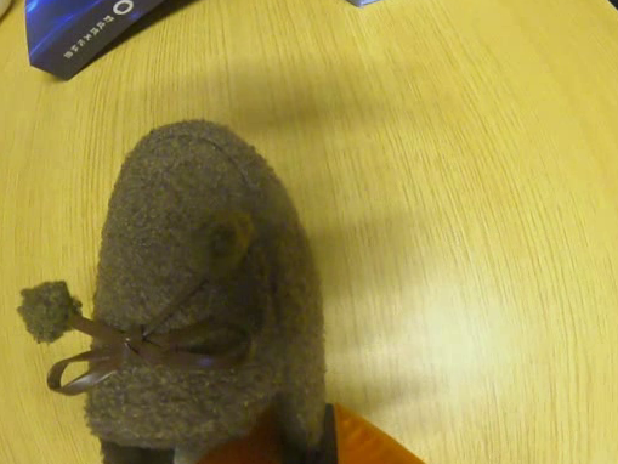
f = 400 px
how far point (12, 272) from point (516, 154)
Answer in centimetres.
31 centimetres.
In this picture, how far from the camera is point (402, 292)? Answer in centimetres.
18 centimetres.
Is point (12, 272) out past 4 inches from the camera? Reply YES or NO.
YES.
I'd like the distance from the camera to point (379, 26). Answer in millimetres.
224 millimetres.
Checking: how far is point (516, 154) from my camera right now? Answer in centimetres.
20 centimetres.
